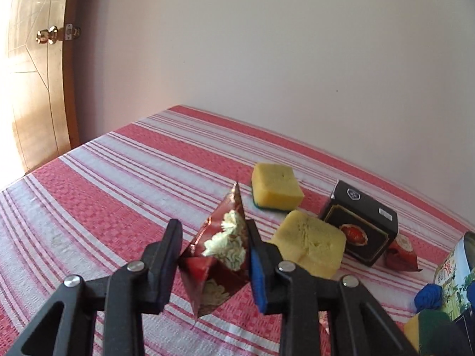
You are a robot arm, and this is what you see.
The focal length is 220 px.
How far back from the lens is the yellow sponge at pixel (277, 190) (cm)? 23.2 centimetres
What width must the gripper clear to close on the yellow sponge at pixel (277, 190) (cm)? 6.0 centimetres
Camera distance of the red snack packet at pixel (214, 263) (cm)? 8.6 centimetres
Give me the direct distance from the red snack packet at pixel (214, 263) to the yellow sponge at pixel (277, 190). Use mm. 163 millimetres
